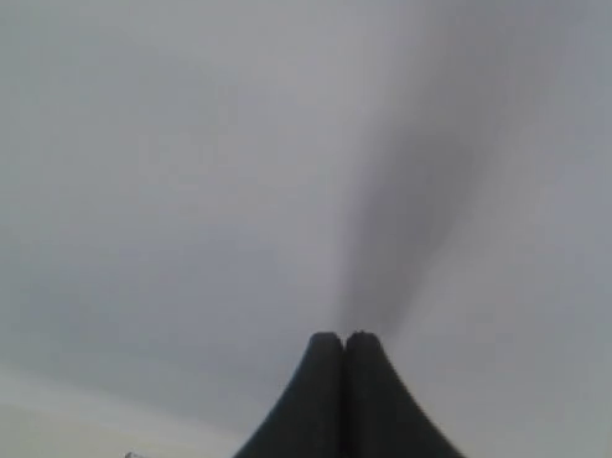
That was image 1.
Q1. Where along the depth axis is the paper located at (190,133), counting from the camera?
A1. ~13.8 centimetres.

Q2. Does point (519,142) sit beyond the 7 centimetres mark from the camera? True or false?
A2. True.

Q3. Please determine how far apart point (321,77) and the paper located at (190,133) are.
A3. ~3.2 centimetres.

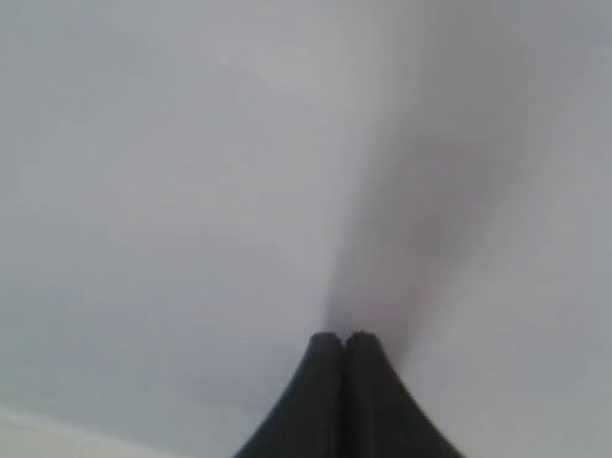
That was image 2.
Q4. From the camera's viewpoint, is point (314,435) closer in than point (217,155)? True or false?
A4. True.

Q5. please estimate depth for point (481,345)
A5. ~12.9 centimetres.

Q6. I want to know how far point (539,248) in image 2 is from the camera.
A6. ~12.8 centimetres.

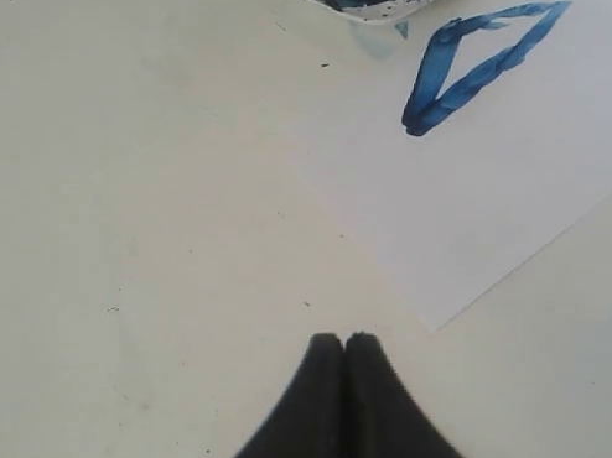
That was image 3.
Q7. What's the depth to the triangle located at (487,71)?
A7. ~49.2 centimetres.

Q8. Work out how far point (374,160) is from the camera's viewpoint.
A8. ~48.1 centimetres.

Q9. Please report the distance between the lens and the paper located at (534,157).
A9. ~45.1 centimetres.

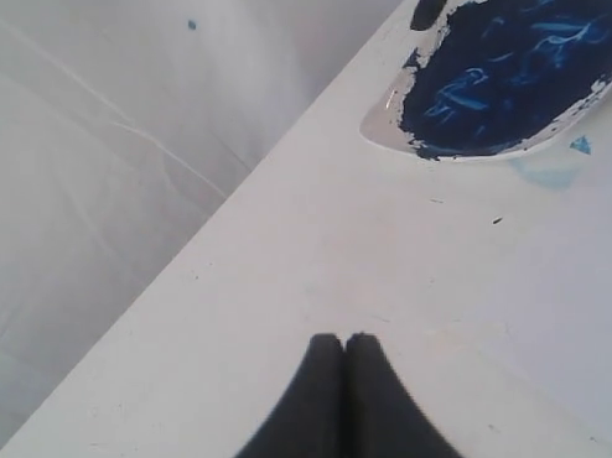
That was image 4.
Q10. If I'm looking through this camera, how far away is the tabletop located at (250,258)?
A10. ~59.8 centimetres.

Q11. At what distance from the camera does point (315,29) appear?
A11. ~78.3 centimetres.

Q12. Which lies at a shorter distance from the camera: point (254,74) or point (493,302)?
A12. Point (493,302).

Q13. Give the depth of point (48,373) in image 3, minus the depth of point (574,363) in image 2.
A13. 32.8 centimetres.

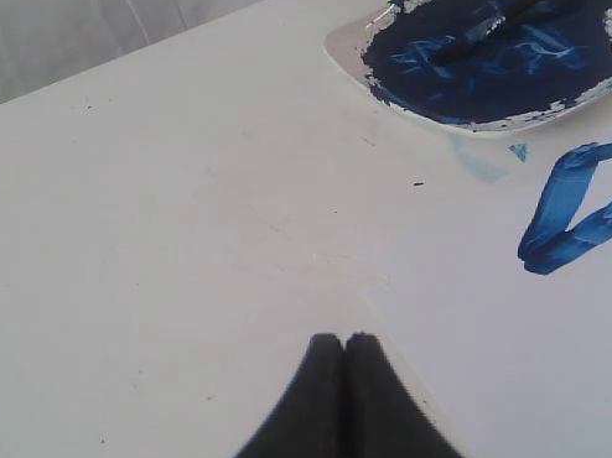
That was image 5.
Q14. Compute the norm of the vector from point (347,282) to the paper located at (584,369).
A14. ~14.1 centimetres.

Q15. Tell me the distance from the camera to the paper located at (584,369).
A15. ~30.4 centimetres.

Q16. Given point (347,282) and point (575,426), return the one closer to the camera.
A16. Point (575,426).

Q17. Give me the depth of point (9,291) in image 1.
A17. ~14.0 centimetres.

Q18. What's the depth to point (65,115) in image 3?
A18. ~55.6 centimetres.

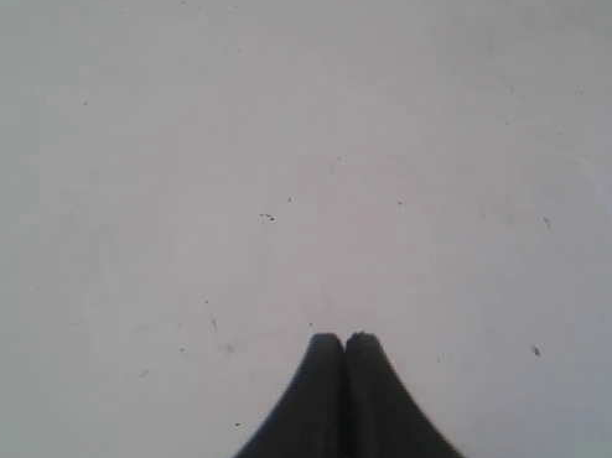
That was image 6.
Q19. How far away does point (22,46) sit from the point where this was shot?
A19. ~45.2 centimetres.

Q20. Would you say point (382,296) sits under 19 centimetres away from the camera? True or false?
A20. False.

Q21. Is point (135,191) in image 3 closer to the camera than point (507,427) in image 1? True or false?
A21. False.

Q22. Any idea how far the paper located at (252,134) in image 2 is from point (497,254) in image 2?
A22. ~5.8 centimetres.

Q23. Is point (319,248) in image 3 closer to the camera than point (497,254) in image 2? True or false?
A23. False.

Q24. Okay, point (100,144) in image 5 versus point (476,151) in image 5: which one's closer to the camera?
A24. Point (476,151) in image 5.

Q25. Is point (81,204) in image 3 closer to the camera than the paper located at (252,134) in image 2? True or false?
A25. False.

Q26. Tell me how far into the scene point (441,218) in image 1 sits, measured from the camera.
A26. ~13.5 centimetres.

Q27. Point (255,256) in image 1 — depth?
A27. ~13.8 centimetres.

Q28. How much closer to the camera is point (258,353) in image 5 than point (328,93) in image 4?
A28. 37.1 centimetres.

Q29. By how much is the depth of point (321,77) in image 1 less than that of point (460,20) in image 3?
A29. 38.4 centimetres.

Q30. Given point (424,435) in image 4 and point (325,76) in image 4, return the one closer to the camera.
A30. Point (424,435) in image 4.

